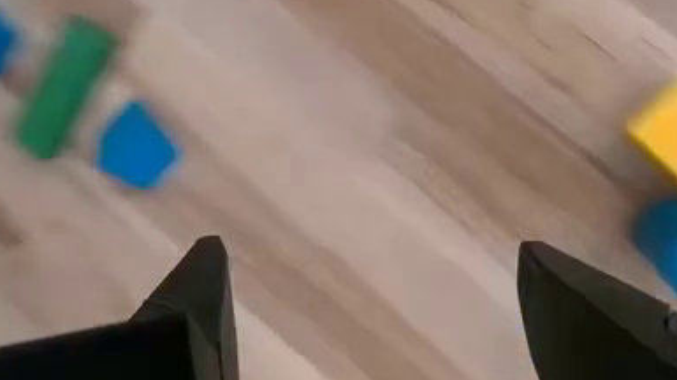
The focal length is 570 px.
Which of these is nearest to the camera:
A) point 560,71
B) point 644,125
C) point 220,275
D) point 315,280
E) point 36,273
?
point 220,275

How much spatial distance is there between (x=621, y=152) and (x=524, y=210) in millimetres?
48

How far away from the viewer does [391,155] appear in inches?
10.55

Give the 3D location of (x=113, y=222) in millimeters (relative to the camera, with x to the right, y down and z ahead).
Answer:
(-120, 17, 317)

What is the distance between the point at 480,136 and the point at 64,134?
0.712 feet

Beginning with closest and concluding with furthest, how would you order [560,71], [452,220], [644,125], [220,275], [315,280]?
1. [220,275]
2. [644,125]
3. [560,71]
4. [452,220]
5. [315,280]

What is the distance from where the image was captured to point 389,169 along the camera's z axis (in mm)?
269

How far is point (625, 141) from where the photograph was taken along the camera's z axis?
23.6 cm

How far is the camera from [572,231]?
0.809ft

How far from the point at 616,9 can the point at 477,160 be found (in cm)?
8.8

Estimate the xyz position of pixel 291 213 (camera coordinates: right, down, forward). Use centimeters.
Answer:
(-2.3, 1.1, 28.6)

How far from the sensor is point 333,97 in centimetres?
27.4

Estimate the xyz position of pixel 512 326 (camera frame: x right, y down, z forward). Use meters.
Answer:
(0.080, 0.062, 0.259)

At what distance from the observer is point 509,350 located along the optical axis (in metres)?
0.26

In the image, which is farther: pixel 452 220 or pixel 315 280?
pixel 315 280

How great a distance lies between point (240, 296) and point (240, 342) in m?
0.02

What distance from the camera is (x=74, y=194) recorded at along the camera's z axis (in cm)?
32.2

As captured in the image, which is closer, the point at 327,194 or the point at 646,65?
the point at 646,65

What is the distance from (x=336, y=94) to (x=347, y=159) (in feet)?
0.10

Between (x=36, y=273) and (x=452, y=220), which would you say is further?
(x=36, y=273)

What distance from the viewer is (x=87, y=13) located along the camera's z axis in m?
0.31

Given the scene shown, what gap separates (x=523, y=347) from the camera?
259 mm

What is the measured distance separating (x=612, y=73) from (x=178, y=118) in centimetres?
21.0
